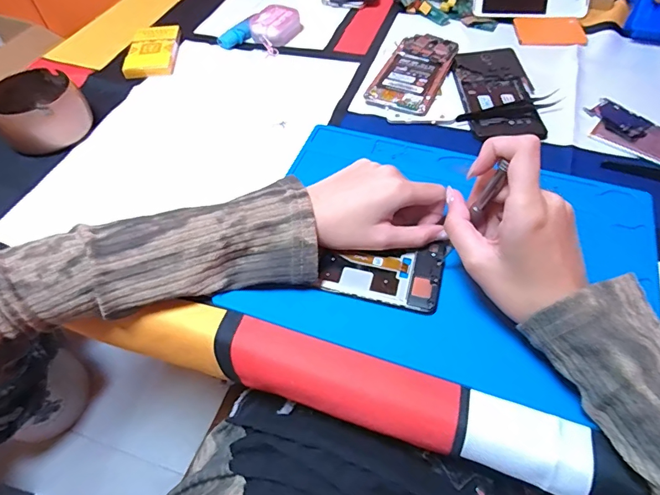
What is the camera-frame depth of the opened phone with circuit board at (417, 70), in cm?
49.7
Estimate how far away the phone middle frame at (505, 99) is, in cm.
47.4
